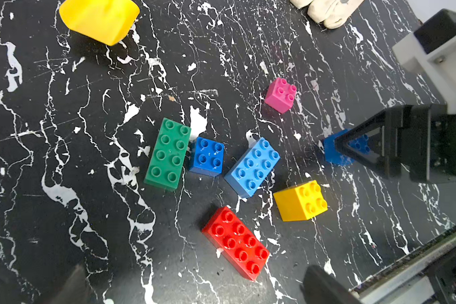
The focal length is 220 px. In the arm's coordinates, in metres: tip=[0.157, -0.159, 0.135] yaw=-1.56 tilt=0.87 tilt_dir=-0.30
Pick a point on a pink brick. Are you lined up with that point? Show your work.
Pink brick: at (280, 94)
Going straight down, the gripper lands at: (150, 256)
Gap right in the picture: about 0.151 m
Gap up in the picture: about 0.177 m
Picture right, in the arm's axes = (cos(yaw), sin(yaw)) = (cos(-1.56), sin(-1.56)) = (0.011, -1.000)
Picture up, in the arm's axes = (-sin(yaw), cos(yaw)) = (1.000, 0.011)
Move = gap right * picture right + gap up * picture up = 0.151 * (0.011, -1.000) + 0.177 * (1.000, 0.011) = (0.179, -0.149) m
Target = tip + move = (0.157, -0.159) + (0.179, -0.149) = (0.336, -0.308) m
Distance to move = sqrt(0.179^2 + (-0.149)^2) = 0.233 m
Lined up (within 0.02 m)? 0.233 >= 0.02, so no
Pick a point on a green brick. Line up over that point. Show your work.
Green brick: at (162, 175)
Going straight down, the gripper lands at: (150, 256)
Gap right in the picture: about 0.004 m
Gap up in the picture: about 0.067 m
Picture right, in the arm's axes = (cos(yaw), sin(yaw)) = (cos(-1.56), sin(-1.56)) = (0.011, -1.000)
Picture up, in the arm's axes = (-sin(yaw), cos(yaw)) = (1.000, 0.011)
Move = gap right * picture right + gap up * picture up = 0.004 * (0.011, -1.000) + 0.067 * (1.000, 0.011) = (0.067, -0.003) m
Target = tip + move = (0.157, -0.159) + (0.067, -0.003) = (0.224, -0.162) m
Distance to move = sqrt(0.067^2 + (-0.003)^2) = 0.067 m
Lined up to begin with (within 0.02 m)? 0.067 >= 0.02, so no
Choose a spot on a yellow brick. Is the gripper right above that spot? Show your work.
Yellow brick: at (300, 202)
Going straight down, the gripper lands at: (150, 256)
Gap right in the picture: about 0.147 m
Gap up in the picture: about 0.047 m
Picture right, in the arm's axes = (cos(yaw), sin(yaw)) = (cos(-1.56), sin(-1.56)) = (0.011, -1.000)
Picture up, in the arm's axes = (-sin(yaw), cos(yaw)) = (1.000, 0.011)
Move = gap right * picture right + gap up * picture up = 0.147 * (0.011, -1.000) + 0.047 * (1.000, 0.011) = (0.049, -0.146) m
Target = tip + move = (0.157, -0.159) + (0.049, -0.146) = (0.206, -0.305) m
Distance to move = sqrt(0.049^2 + (-0.146)^2) = 0.154 m
Lined up (within 0.02 m)? 0.154 >= 0.02, so no
